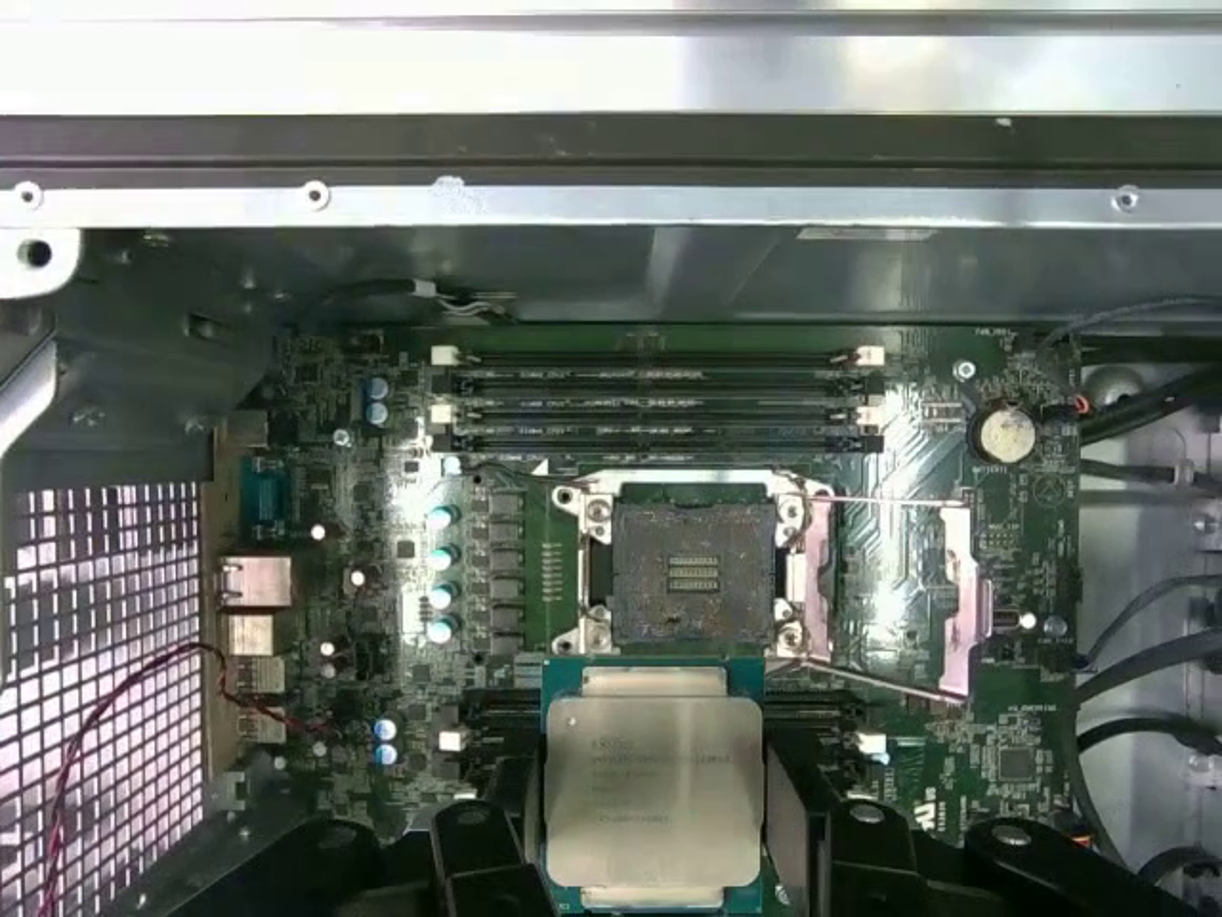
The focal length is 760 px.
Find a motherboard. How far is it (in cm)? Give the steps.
Pixel: (825, 507)
Edge pixels: (226, 580), (1077, 583)
Size in the image = √((1077 − 226)² + (583 − 580)²) = 851 px
Physical size ≈ 30.2 cm
Distance from the camera = focal length × physical size ÷ size in the image = 760 × 30.2 ÷ 851 = 27.0 cm
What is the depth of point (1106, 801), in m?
0.294
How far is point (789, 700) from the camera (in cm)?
27.7
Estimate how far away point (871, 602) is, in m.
0.281
